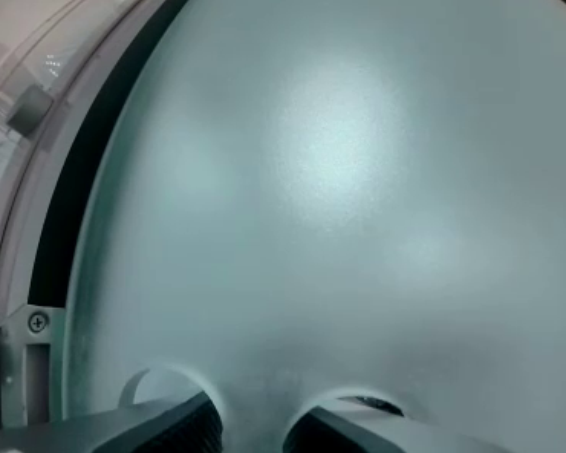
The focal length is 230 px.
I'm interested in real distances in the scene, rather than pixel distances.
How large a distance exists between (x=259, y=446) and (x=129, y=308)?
0.305 ft

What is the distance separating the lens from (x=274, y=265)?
10.0 centimetres

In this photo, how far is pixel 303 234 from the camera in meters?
0.103

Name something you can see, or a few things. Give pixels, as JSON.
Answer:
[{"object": "frosted glass", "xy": [383, 172]}]

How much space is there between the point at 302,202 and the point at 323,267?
1.21 inches

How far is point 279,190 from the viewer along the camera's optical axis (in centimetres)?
11.0

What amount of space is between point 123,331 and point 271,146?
12.0cm

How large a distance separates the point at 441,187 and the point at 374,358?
3.55 inches

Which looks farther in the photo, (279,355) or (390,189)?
(390,189)

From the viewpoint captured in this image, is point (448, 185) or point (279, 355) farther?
point (448, 185)

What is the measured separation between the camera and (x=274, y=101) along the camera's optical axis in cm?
12.5

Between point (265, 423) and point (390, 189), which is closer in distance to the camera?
point (265, 423)

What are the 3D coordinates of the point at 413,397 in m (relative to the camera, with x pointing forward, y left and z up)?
(0.080, -0.062, -0.073)

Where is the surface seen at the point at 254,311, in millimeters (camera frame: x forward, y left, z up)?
(94, 12, -36)

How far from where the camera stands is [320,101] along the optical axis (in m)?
0.125

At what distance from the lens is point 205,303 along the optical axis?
95 mm

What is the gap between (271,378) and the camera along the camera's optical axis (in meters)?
0.086

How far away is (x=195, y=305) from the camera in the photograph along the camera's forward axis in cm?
9.5
